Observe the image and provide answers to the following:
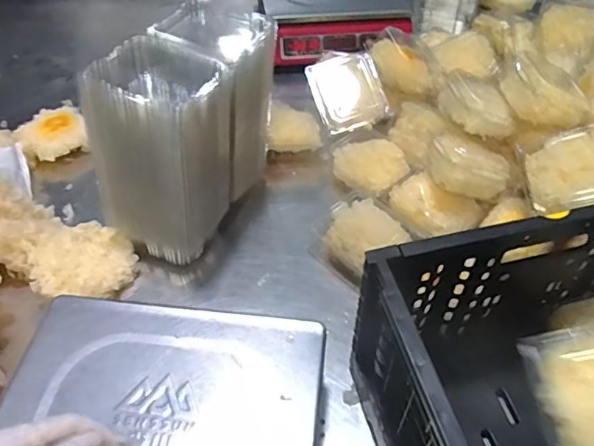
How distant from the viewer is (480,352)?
23.97 inches

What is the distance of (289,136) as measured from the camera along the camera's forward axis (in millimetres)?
848

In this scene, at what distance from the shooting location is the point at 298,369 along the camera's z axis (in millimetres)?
523

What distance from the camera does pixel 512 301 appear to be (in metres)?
0.609

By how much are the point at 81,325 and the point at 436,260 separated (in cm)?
36.5

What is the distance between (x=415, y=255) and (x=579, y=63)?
57.6 cm

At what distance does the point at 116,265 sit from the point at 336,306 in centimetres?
29.6

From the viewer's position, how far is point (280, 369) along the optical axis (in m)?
0.522

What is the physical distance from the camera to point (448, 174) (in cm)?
69.5

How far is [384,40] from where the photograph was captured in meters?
0.893

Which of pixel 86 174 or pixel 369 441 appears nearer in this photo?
pixel 369 441

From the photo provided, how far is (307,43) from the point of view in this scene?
1.005 meters

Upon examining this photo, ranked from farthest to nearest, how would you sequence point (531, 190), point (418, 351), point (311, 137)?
point (311, 137)
point (531, 190)
point (418, 351)

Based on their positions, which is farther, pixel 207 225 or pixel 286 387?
pixel 207 225

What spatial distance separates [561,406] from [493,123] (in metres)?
0.476

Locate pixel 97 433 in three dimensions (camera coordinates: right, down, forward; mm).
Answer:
(-140, 148, 378)

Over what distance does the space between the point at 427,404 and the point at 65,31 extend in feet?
3.511

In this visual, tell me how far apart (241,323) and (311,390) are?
10.0cm

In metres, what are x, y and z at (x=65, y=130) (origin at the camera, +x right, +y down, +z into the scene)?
(-0.374, -0.150, 0.861)

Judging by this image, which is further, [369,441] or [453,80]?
[453,80]

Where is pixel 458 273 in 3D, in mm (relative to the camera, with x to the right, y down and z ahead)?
(168, 52, 532)

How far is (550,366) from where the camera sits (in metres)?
0.346

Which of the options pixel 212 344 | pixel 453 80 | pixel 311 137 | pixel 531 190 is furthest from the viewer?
pixel 311 137
